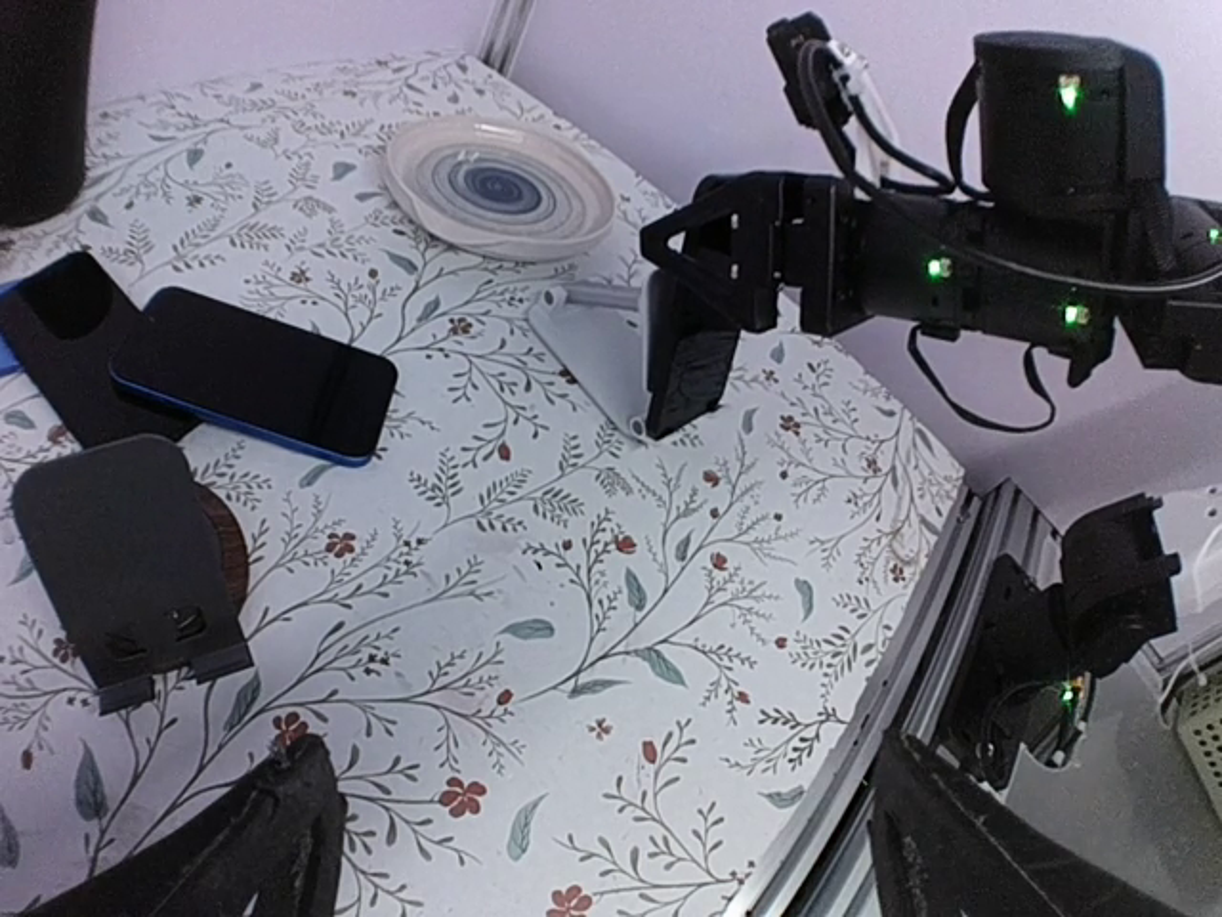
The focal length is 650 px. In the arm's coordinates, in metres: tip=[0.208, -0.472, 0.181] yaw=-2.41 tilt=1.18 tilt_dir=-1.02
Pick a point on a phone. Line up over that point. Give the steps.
Phone: pixel (252, 373)
Where the gripper would land: (434, 846)
Offset right in the picture ≈ -0.125 m
Offset up in the picture ≈ 0.197 m
Picture right, in the arm's axes = (cos(yaw), sin(yaw)) = (cos(-2.41), sin(-2.41)) = (-0.744, -0.668)
Picture up, in the arm's axes = (-sin(yaw), cos(yaw)) = (0.668, -0.744)
Move = offset right × picture right + offset up × picture up = -0.125 × (-0.744, -0.668) + 0.197 × (0.668, -0.744) = (0.225, -0.063) m
Target = tip + move = (0.208, -0.472) + (0.225, -0.063) = (0.433, -0.535) m
Length of the move = √(0.225² + (-0.063)²) = 0.234 m
Lined up to begin with (within 0.02 m)? 0.234 ≥ 0.02, so no
